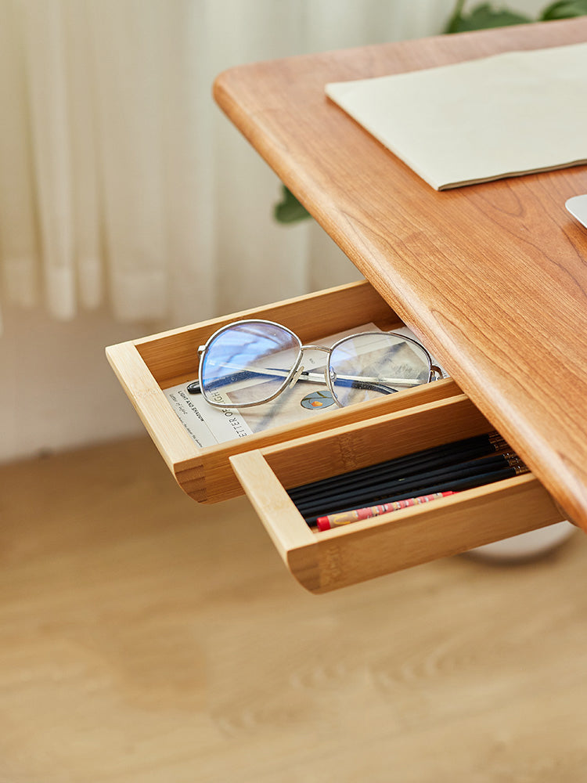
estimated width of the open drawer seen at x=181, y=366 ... 10.1 centimetres
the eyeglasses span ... 14.0 centimetres
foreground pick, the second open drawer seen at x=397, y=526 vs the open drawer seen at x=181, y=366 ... the second open drawer
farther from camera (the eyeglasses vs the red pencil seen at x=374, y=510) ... the eyeglasses
